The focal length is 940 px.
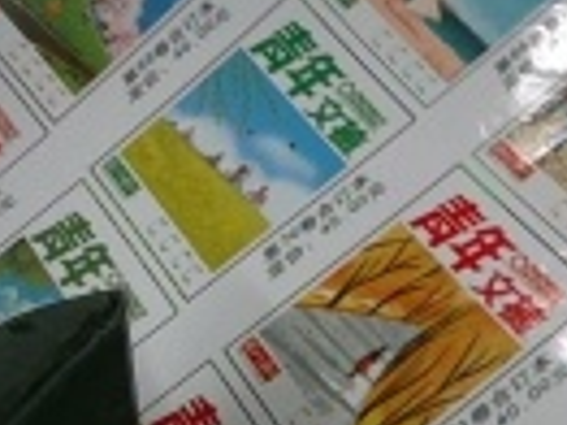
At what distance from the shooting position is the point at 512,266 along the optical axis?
0.327ft

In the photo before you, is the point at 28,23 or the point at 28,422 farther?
the point at 28,23

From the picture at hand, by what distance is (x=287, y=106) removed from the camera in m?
0.125

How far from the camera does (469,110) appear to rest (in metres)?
0.114

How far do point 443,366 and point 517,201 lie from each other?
2.1 centimetres

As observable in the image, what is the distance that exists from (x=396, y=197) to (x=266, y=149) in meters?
0.020

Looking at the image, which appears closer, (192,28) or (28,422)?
(28,422)

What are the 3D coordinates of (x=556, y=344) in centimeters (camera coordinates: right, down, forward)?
(2.8, 1.3, 9.2)

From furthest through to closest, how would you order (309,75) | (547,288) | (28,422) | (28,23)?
(28,23) > (309,75) > (547,288) > (28,422)

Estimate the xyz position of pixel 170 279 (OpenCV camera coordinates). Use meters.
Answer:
(-0.013, 0.008, 0.116)

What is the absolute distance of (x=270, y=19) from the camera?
0.134 meters

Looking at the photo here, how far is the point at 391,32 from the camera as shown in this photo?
0.126 m

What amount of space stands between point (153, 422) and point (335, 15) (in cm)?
5.9

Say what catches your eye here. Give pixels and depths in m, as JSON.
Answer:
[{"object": "glossy cover", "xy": [409, 84], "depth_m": 0.120}]

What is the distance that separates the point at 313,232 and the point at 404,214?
0.037ft

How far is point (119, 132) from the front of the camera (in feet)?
0.434

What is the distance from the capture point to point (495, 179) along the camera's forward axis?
107mm

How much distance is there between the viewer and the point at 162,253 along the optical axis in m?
0.119
